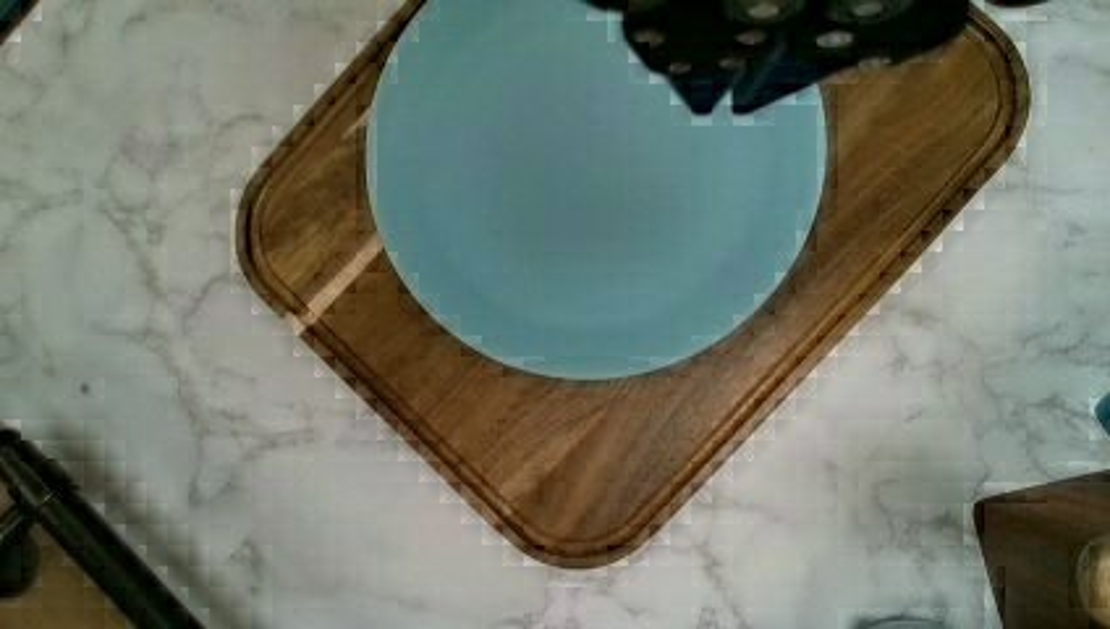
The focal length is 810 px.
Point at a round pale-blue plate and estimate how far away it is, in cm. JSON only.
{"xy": [595, 216], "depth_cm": 45.8}
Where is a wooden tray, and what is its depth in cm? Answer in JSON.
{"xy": [577, 459], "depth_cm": 45.9}
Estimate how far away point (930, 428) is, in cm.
45.0
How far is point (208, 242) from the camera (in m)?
0.501
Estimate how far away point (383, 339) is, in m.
0.477
